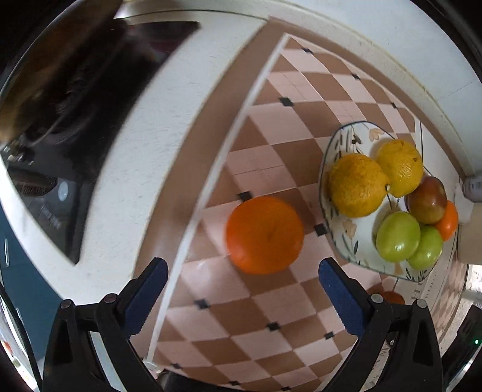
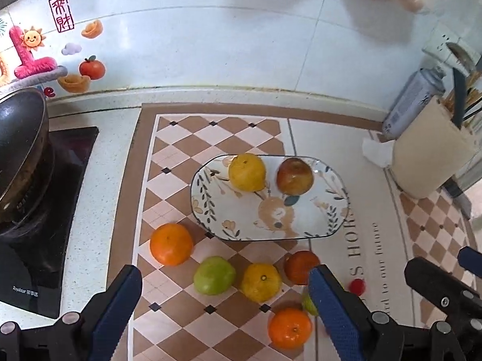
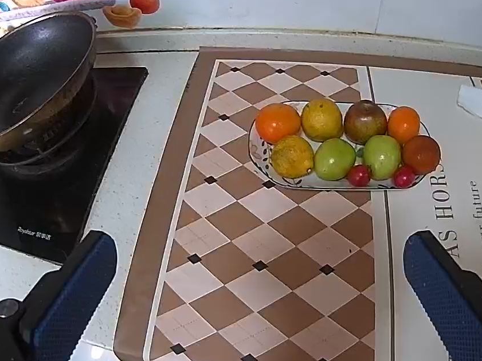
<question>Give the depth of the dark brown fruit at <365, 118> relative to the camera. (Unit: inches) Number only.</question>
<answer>18.6</answer>
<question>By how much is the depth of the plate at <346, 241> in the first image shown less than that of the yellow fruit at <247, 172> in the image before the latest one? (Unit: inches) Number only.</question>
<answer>8.2</answer>
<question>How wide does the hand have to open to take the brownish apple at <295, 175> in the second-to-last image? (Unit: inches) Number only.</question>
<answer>2.4</answer>
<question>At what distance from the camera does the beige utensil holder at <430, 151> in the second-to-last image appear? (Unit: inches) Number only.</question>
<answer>13.6</answer>
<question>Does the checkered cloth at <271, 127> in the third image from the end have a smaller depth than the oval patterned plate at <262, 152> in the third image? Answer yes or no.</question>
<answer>Yes</answer>
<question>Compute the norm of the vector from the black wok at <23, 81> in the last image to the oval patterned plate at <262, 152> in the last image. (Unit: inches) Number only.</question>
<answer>18.3</answer>
